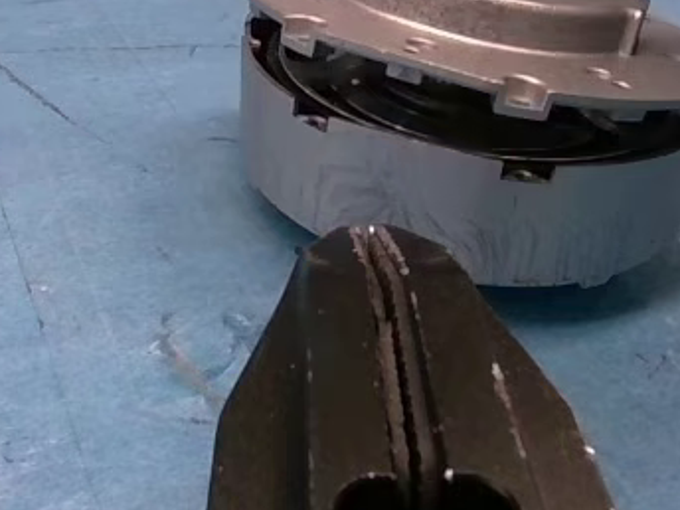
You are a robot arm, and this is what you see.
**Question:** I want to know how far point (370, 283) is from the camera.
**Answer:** 8.4cm

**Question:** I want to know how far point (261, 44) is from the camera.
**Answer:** 14.6cm

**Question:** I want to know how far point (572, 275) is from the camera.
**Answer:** 14.0cm

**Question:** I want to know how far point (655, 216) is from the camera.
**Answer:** 14.1cm

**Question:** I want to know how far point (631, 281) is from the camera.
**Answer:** 16.3cm

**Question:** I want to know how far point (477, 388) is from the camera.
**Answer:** 7.0cm

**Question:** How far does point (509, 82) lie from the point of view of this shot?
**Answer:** 12.6cm

